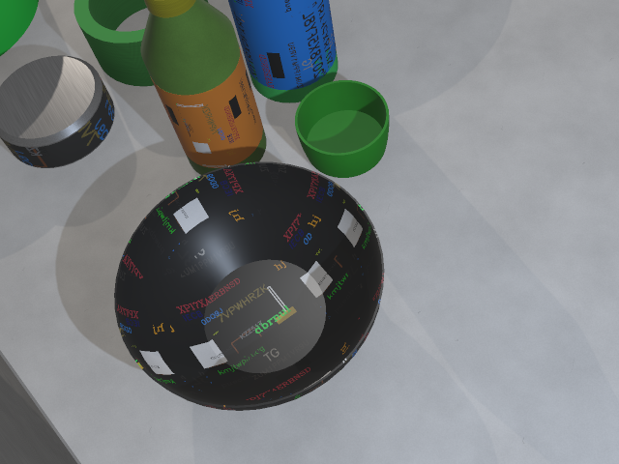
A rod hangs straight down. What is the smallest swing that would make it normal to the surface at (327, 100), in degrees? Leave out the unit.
85
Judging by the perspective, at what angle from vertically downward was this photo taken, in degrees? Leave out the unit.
31
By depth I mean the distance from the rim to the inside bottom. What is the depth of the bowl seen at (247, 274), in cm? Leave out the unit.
5.6
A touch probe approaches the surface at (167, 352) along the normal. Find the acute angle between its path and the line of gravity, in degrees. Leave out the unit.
50
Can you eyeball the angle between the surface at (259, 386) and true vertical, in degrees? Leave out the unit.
47
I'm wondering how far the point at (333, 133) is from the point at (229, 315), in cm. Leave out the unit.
15.4
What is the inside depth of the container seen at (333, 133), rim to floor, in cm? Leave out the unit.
2.8
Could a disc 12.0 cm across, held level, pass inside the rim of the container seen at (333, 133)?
No
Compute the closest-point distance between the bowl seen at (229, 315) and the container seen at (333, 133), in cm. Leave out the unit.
3.7
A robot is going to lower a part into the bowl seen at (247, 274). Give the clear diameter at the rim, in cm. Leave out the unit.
15.4
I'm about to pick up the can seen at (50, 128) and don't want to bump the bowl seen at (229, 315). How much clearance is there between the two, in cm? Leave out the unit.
11.7
